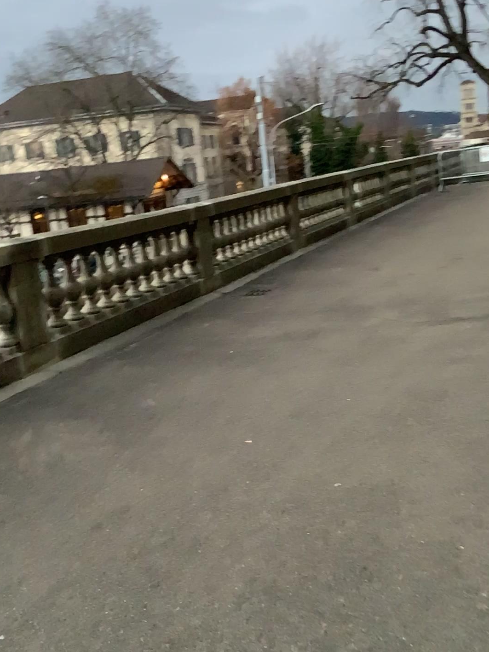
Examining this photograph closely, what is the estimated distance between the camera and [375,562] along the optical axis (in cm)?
261

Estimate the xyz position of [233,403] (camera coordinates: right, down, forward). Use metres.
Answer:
(-0.07, 0.48, 4.55)

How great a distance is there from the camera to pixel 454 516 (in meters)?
2.84

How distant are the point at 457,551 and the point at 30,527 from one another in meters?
1.79

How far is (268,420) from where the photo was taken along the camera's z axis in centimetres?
415

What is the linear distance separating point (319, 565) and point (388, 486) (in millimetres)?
645

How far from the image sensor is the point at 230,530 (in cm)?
295

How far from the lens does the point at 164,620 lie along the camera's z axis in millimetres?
2427

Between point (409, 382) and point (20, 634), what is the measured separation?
282cm

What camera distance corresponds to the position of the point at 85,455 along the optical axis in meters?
4.00

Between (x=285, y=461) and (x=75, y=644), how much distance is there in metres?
1.45

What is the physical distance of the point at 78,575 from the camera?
108 inches

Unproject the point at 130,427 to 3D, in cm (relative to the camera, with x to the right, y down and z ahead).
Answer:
(-68, 61, 436)

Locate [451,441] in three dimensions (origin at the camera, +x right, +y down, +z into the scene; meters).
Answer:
(0.99, 0.56, 3.54)

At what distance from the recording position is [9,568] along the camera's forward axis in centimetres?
287

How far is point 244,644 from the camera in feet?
7.42
